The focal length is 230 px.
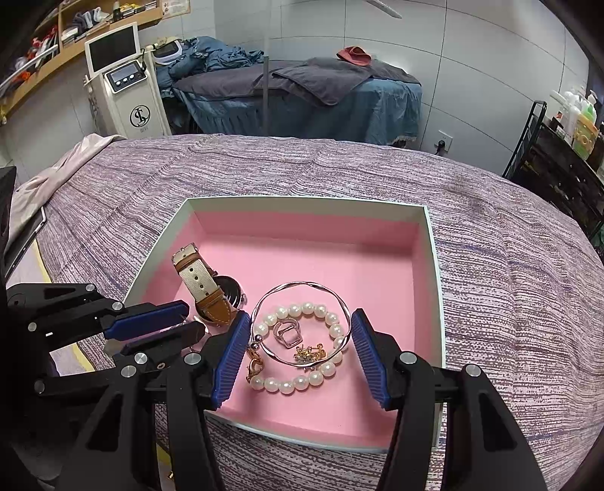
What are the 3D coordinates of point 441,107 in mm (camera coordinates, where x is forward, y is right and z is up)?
(818, 688, 729)

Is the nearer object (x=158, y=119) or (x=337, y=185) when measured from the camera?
(x=337, y=185)

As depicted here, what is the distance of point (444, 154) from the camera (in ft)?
3.174

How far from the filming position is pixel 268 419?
0.380ft

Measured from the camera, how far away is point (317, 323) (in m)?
0.153

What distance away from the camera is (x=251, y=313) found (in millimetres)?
163

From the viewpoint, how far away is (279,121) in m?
0.694

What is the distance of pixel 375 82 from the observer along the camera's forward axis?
554 mm

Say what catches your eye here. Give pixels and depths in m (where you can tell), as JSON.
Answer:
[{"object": "gold clasp", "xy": [255, 365], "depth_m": 0.138}, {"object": "thin twisted silver bangle", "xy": [302, 325]}, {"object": "striped woven bed cover", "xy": [510, 302]}]

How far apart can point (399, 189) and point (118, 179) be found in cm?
45.7

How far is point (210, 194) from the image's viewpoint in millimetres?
259

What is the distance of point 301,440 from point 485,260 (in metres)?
0.197

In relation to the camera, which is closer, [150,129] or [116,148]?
[116,148]

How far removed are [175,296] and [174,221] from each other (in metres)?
0.065

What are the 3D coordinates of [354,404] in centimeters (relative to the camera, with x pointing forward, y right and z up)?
(11.6, 3.2, -9.0)

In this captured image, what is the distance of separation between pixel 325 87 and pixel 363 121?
0.545 ft

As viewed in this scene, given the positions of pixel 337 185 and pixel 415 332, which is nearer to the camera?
pixel 415 332

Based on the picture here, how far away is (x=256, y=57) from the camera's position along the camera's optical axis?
1150 mm
